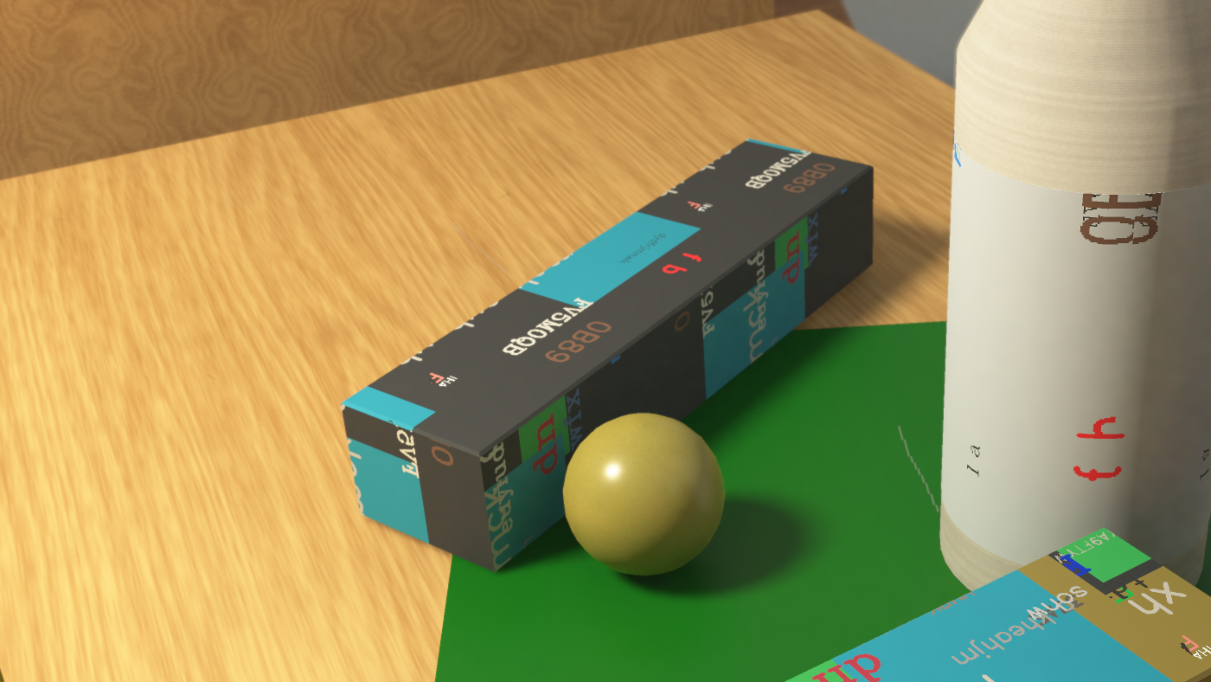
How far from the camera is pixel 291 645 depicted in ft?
1.331

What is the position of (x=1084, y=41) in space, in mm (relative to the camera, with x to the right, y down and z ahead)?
(93, -58, 327)

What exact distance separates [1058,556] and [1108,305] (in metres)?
0.054

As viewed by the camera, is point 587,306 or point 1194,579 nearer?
point 1194,579

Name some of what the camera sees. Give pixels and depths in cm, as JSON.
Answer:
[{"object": "ball", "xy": [643, 494], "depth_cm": 39.3}]

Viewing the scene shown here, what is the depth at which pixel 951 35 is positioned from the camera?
2.803 meters

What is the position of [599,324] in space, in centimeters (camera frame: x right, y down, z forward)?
(-0.2, -0.4, 45.5)

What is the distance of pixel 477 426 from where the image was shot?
41.5cm

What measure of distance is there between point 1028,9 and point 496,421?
163mm

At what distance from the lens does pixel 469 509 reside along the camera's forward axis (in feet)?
1.365

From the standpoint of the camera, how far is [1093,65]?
0.326 meters

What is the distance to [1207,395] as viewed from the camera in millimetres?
366

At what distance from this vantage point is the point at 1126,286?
34.4 cm

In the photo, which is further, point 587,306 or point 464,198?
point 464,198

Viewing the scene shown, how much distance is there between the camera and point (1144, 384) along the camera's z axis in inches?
14.01

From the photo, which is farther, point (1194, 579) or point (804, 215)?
point (804, 215)

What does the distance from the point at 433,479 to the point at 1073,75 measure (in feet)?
0.607

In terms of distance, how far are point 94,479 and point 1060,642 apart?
0.908 ft
